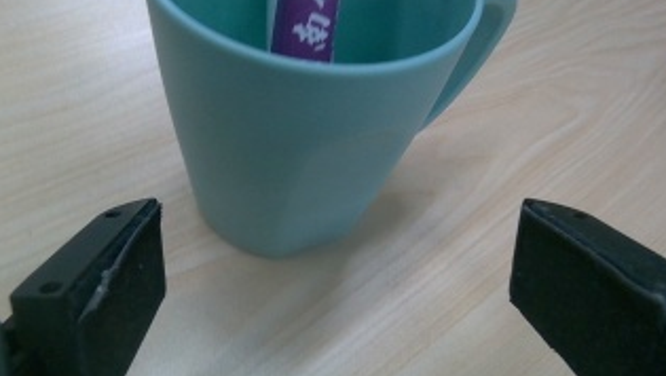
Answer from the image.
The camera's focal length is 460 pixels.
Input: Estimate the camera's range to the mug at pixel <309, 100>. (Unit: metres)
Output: Approx. 0.099 metres.
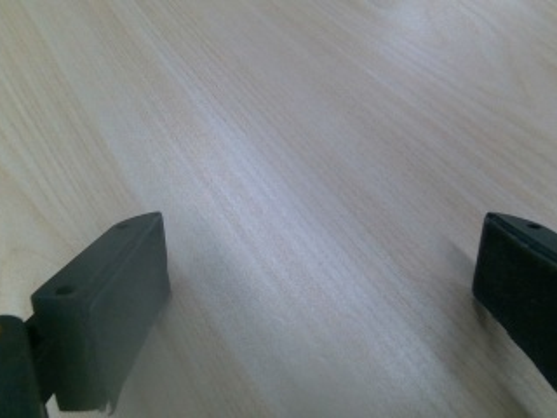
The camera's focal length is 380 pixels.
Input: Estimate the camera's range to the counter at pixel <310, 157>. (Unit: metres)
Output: Approx. 0.121 metres.
